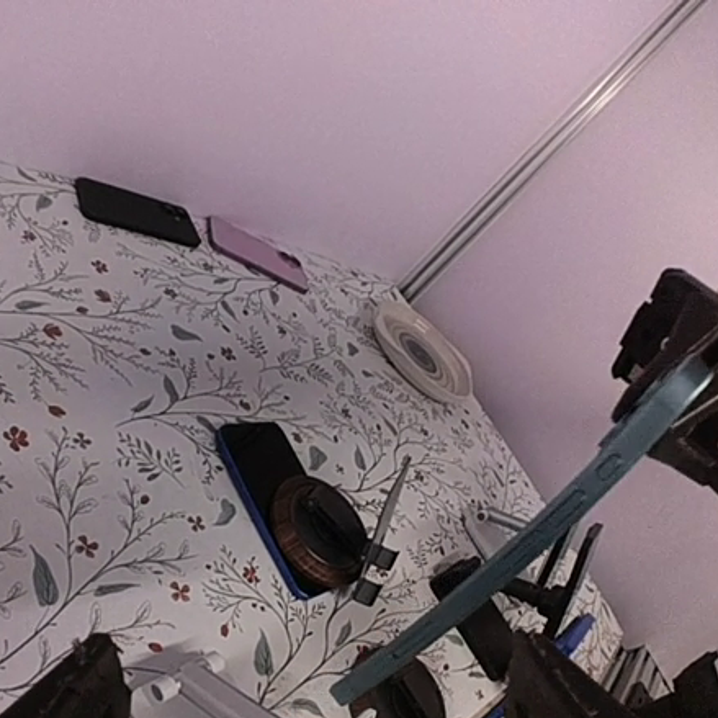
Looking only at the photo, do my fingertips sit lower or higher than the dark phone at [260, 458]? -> lower
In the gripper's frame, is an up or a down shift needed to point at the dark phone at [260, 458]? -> down
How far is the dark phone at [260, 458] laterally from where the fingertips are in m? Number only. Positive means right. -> -0.044
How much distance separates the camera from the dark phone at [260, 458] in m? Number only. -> 0.426
